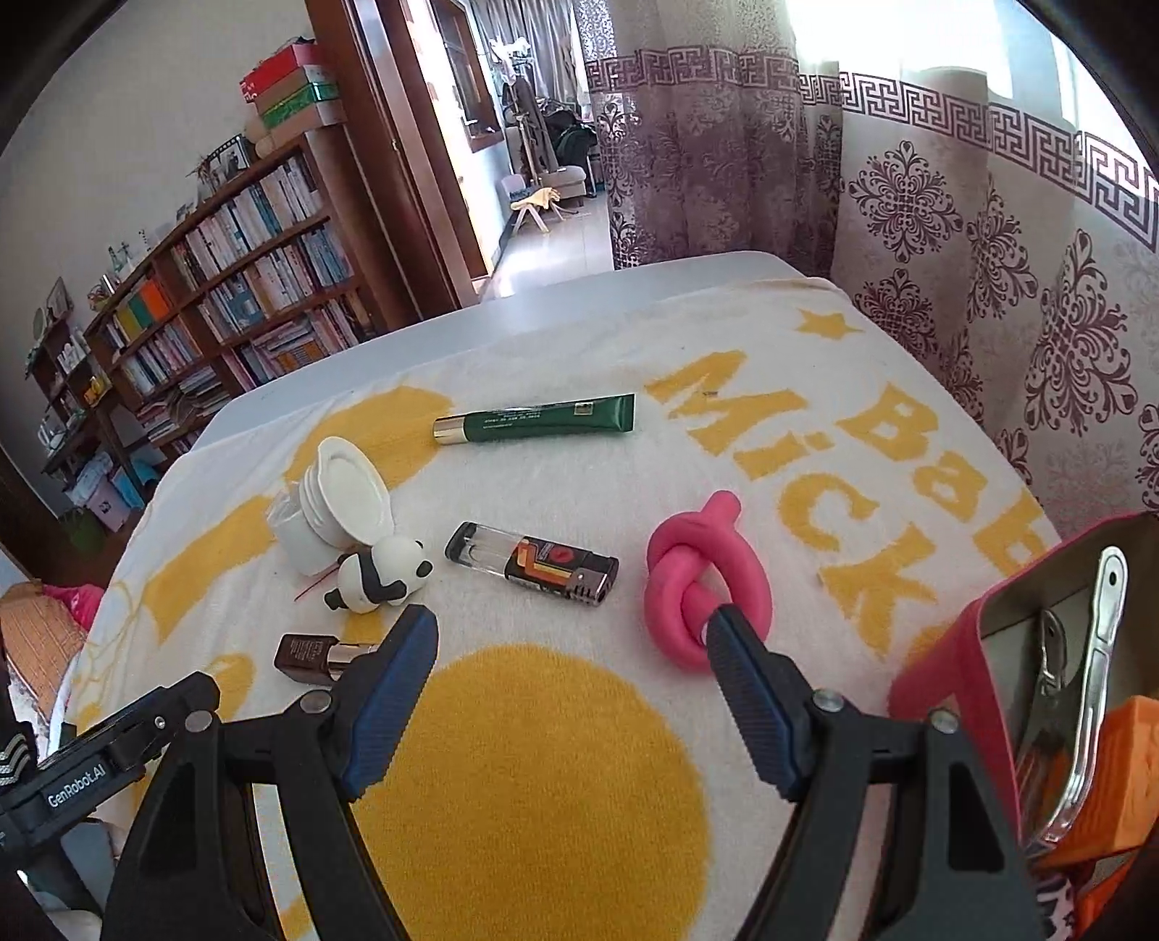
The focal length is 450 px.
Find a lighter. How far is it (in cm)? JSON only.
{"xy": [533, 563], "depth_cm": 19.0}
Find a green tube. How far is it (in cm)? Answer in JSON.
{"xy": [537, 420], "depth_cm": 25.7}
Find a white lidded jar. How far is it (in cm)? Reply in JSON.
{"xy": [341, 504], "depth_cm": 20.2}
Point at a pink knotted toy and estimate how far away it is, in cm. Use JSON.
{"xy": [700, 580], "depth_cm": 16.3}
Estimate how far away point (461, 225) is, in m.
2.004
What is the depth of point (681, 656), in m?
0.144
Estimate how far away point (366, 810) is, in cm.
13.2
